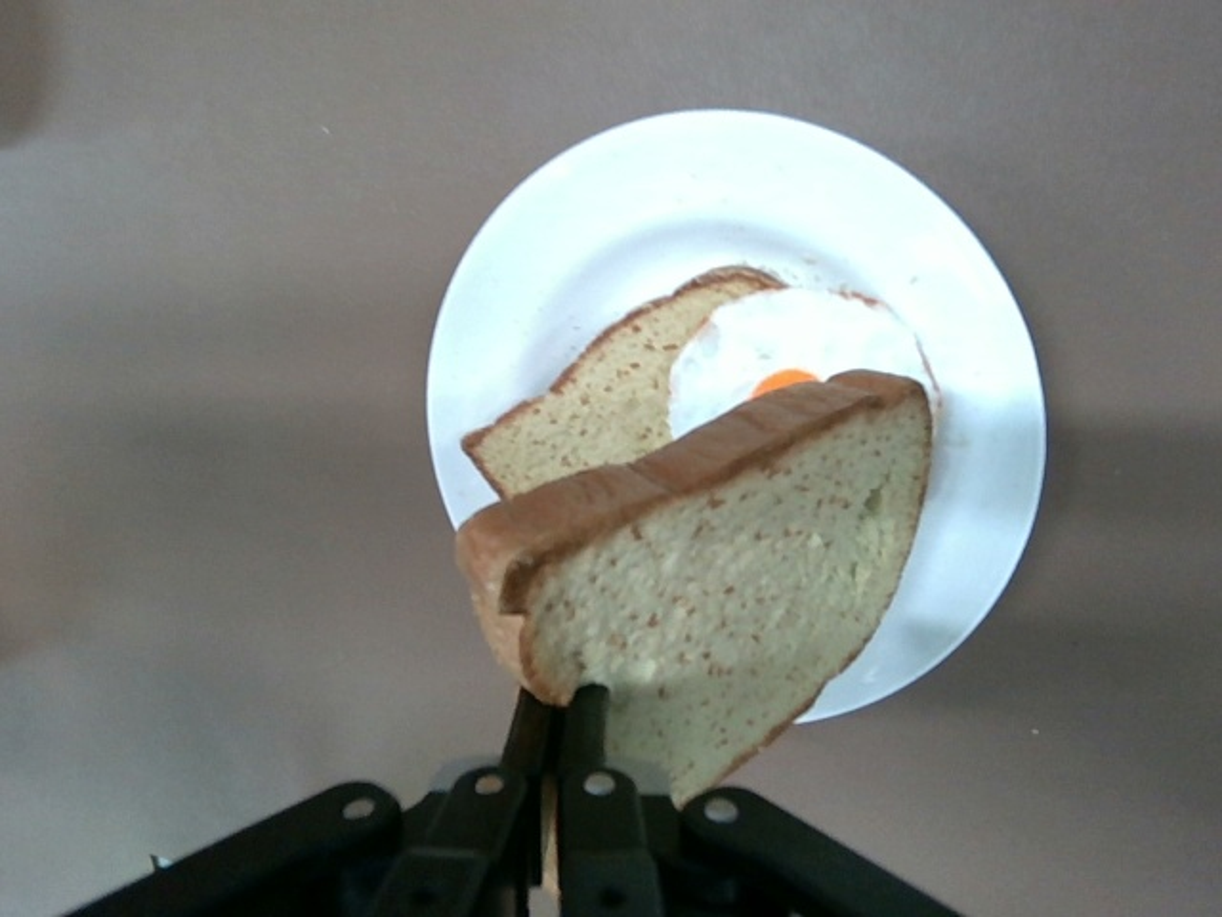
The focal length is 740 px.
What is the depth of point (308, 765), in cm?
44.6
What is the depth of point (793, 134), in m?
0.23
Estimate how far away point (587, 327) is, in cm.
28.7
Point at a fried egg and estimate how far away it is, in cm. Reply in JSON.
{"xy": [774, 339], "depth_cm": 25.5}
